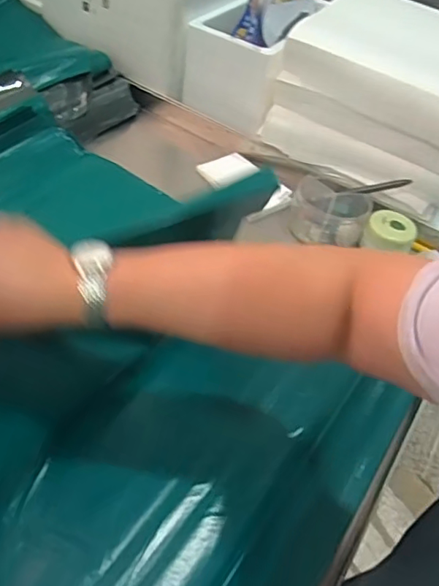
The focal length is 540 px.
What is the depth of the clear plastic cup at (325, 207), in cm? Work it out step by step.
Edge pixels: (290, 211), (371, 211)
Real span ≈ 10.9 cm
Span in the image = 371 − 290 = 81 px
Depth = focal length × real span / span in the image = 540 × 10.9 / 81 = 72.7 cm
